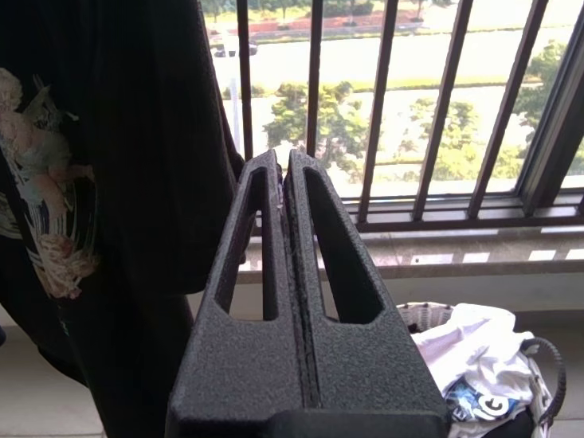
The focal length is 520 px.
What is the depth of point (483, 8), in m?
0.898
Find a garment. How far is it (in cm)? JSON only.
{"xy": [477, 364], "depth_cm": 90.1}
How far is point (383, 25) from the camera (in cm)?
90.7
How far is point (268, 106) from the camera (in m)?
1.036
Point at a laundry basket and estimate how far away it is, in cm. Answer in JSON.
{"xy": [424, 314], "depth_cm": 100.9}
